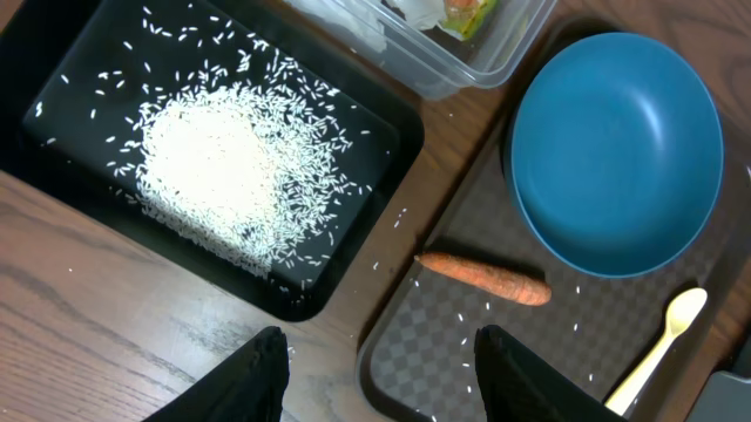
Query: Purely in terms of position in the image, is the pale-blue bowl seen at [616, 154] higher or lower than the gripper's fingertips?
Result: higher
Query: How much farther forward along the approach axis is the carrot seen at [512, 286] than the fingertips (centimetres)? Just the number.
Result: 19.3
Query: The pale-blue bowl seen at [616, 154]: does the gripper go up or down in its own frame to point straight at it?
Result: down
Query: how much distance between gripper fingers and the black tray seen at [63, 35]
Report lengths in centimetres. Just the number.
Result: 32.8
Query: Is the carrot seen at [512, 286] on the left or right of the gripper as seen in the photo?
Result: right
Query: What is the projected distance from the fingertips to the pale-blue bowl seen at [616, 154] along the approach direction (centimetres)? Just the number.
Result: 28.1
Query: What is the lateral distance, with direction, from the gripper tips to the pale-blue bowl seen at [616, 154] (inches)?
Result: 9.0 right
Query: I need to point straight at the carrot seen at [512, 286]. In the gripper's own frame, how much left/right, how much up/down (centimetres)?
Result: 11.4 right; 12.8 down
